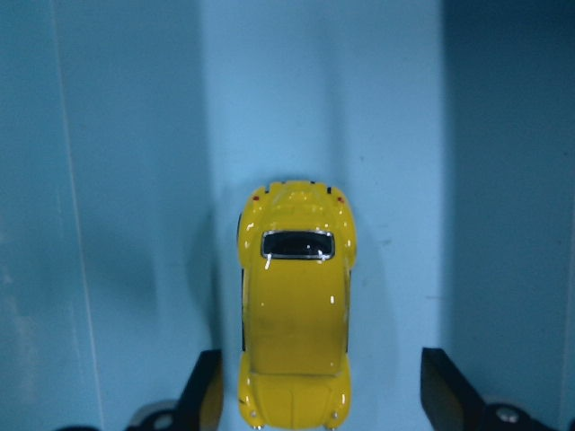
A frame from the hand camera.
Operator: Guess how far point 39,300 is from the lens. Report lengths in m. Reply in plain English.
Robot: It's 0.18 m away.
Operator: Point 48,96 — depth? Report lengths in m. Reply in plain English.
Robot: It's about 0.17 m away.
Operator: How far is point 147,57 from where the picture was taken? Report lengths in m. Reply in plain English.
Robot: 0.17 m from the camera.
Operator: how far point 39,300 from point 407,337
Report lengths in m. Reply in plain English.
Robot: Straight line: 0.17 m.
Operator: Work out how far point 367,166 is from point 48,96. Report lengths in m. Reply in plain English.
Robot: About 0.13 m apart.
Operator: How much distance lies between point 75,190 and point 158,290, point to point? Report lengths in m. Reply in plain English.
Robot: Approximately 0.05 m.
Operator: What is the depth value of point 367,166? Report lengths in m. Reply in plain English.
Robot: 0.17 m from the camera.
